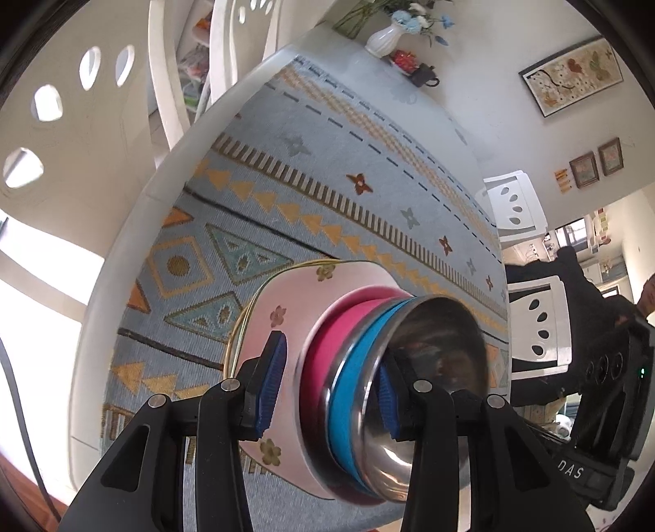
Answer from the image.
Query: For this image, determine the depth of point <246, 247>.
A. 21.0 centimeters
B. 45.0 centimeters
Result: A
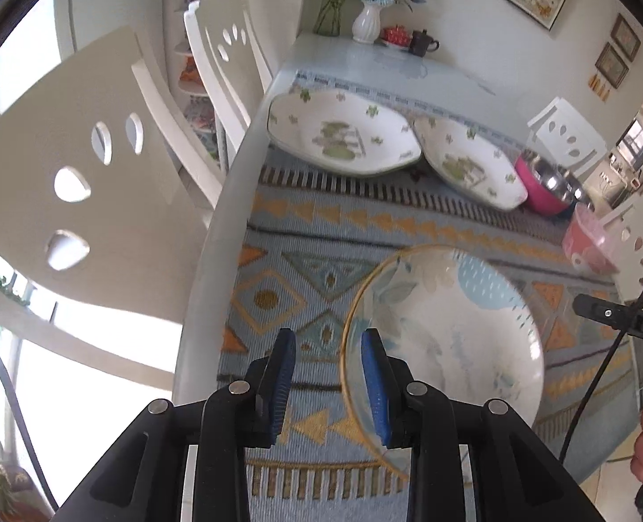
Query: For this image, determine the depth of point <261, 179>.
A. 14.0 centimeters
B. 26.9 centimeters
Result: B
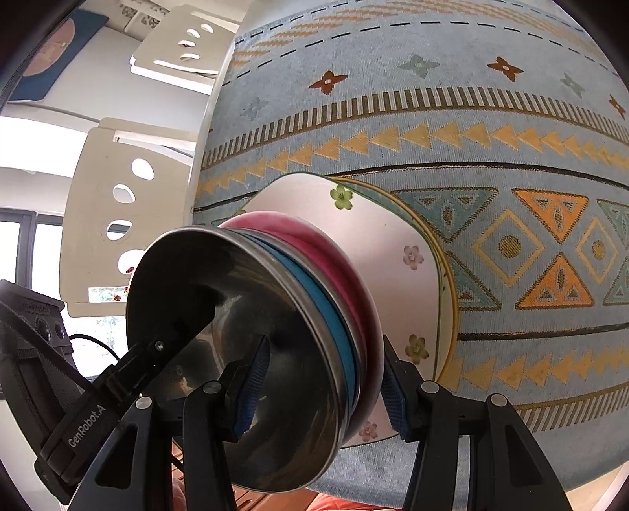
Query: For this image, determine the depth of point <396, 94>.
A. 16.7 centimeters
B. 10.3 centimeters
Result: A
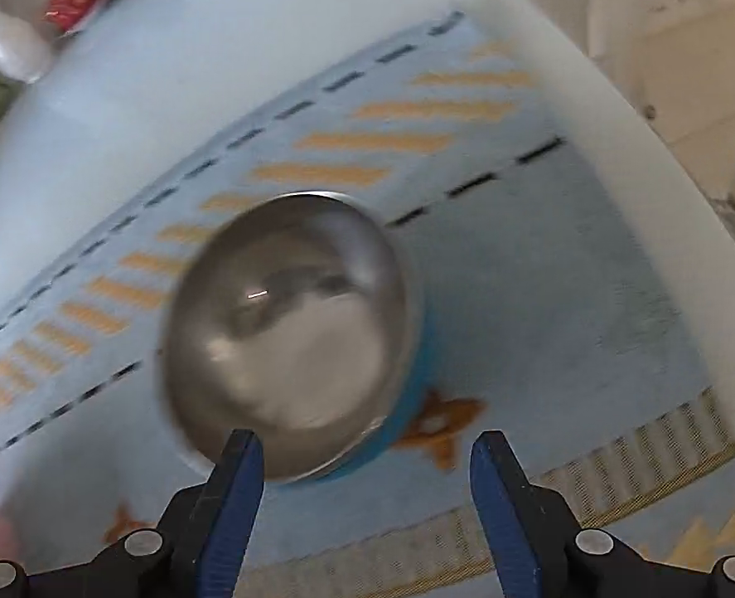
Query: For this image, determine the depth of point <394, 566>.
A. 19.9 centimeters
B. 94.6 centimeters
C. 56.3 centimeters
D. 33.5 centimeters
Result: A
